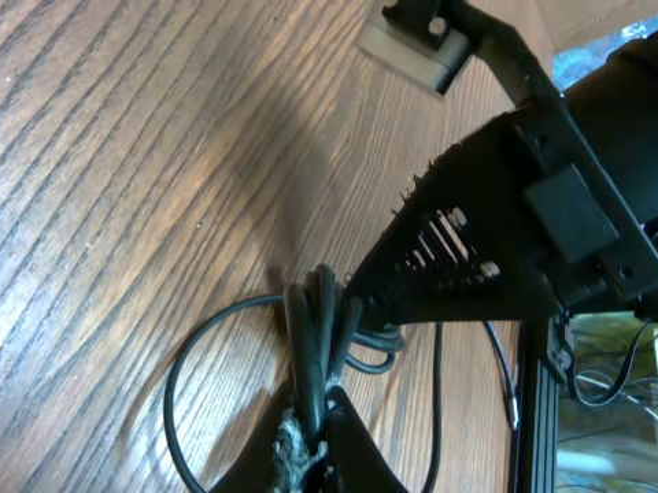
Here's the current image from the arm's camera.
**Between point column 650, row 311 and point column 562, row 251, which is further from where the shot was taken?
a) point column 650, row 311 b) point column 562, row 251**
a) point column 650, row 311

**What is the depth value of point column 178, row 34?
a) 10.6 centimetres b) 19.7 centimetres**
b) 19.7 centimetres

**Next: point column 542, row 167 or point column 107, row 330, which is closer to the camera?
a) point column 542, row 167 b) point column 107, row 330**
a) point column 542, row 167

**How far from point column 107, row 330 is point column 291, row 67?
a) 17.3 centimetres b) 4.3 centimetres c) 8.7 centimetres d) 2.2 centimetres**
a) 17.3 centimetres

